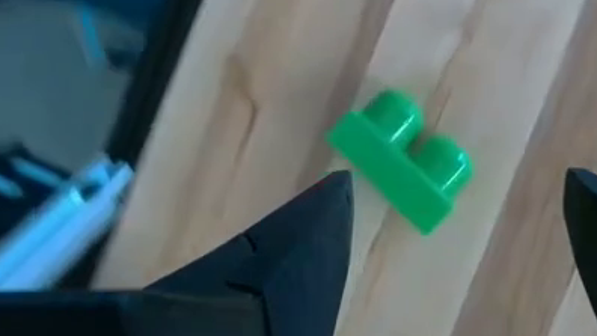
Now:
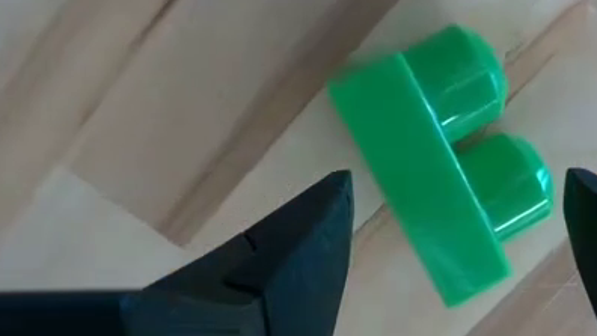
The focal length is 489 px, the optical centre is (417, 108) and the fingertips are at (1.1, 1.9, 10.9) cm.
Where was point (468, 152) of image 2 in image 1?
[416, 151]
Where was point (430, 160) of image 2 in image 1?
[388, 157]
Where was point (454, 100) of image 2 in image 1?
[392, 123]
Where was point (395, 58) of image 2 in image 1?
[355, 111]
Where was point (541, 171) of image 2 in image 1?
[459, 151]
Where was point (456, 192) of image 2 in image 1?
[409, 173]
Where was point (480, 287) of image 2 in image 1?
[438, 220]
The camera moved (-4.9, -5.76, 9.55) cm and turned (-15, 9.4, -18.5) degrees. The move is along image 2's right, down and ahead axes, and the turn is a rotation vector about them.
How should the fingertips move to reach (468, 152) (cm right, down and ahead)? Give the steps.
Same point in image 1: (416, 151)
Lens distortion: small
Corrected for the turn = (416, 151) rotated by (15, -9.4, 18.5) degrees = (342, 8)
Parallax in y = 8 − 152 = -144 px
Pixels from centre = 8 − 108 = -100 px
Depth = (focal length × move down − pixels from centre × move ahead) / parallax = (489 × (-5.76) − (-100) × 9.55) / (-144) = (-2816.64 − (-955)) / (-144) = -1861.64 / (-144) = 12.9 cm
Right of the camera = (x − centre x) × depth / focal length = (468 − 417) × 12.9 / 489 = 1.3 cm
Down from the camera = (y − centre y) × depth / focal length = (152 − 108) × 12.9 / 489 = 1.2 cm
Offset = (right, down, depth) − fingertips = (1.3, 1.2, 12.9) − (1.1, 1.9, 10.9) = (0.2, -0.7, 2.0) cm
If I closed now, would that point be between the fingertips? no
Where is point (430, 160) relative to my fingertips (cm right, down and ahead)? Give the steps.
Same point in image 1: (388, 157)
Lens distortion: small
Corrected for the turn = (388, 157) rotated by (15, -9.4, 18.5) degrees = (313, 4)
Parallax in y = 4 − 160 = -156 px
Pixels from centre = 4 − 108 = -104 px
Depth = (focal length × move down − pixels from centre × move ahead) / parallax = (489 × (-5.76) − (-104) × 9.55) / (-156) = (-2816.64 − (-993.2)) / (-156) = -1823.44 / (-156) = 11.7 cm
Right of the camera = (x − centre x) × depth / focal length = (430 − 417) × 11.7 / 489 = 0.3 cm
Down from the camera = (y − centre y) × depth / focal length = (160 − 108) × 11.7 / 489 = 1.2 cm
Offset = (right, down, depth) − fingertips = (0.3, 1.2, 11.7) − (1.1, 1.9, 10.9) = (-0.8, -0.7, 0.8) cm
If I closed now, would that point be between the fingertips? maybe
